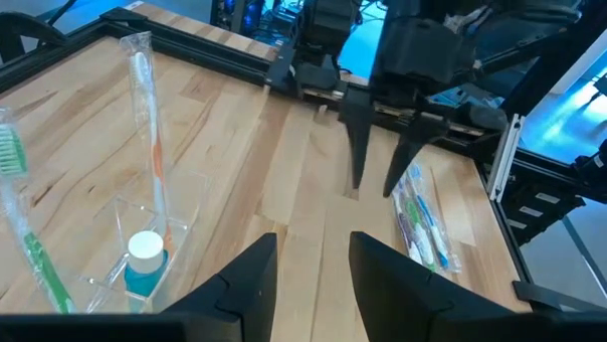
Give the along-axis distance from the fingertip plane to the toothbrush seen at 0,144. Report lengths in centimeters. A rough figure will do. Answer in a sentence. The gripper's remaining advance to be level with the toothbrush seen at 0,144 is 7 centimeters.
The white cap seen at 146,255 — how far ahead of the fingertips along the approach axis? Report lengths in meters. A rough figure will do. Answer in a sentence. Depth-wise, along the approach, the white cap seen at 146,255 lies in front of the fingers by 0.09 meters.
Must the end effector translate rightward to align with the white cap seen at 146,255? No
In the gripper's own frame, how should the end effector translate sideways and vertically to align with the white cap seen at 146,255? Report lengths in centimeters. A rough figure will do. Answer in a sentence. The in-plane displacement from the gripper axis to the white cap seen at 146,255 amounts to 10 centimeters left and 6 centimeters down.
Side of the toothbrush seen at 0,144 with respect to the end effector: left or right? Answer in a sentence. The lateral correction needed for the toothbrush seen at 0,144 is to the left.
